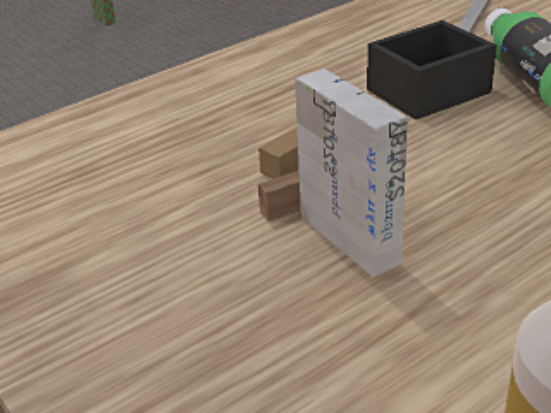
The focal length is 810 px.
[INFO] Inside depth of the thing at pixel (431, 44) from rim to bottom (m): 0.042
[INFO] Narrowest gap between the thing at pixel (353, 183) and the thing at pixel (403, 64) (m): 0.159
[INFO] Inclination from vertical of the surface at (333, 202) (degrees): 0
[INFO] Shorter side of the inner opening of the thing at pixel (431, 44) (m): 0.063
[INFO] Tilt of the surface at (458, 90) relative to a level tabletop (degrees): 90
